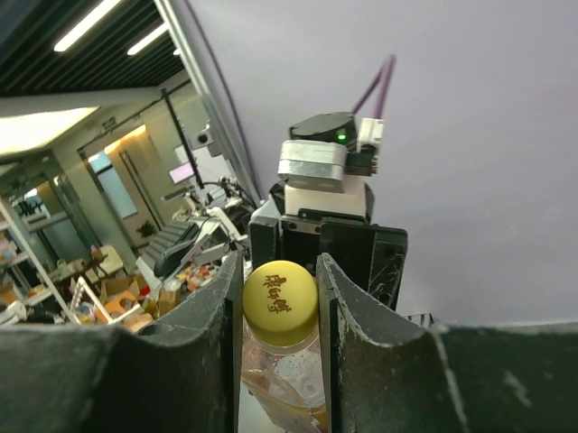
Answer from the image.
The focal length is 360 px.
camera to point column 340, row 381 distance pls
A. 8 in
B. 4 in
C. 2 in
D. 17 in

B.

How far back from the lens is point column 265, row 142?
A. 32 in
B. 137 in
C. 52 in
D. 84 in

A.

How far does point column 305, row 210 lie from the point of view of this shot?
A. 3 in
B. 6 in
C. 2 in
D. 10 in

D.

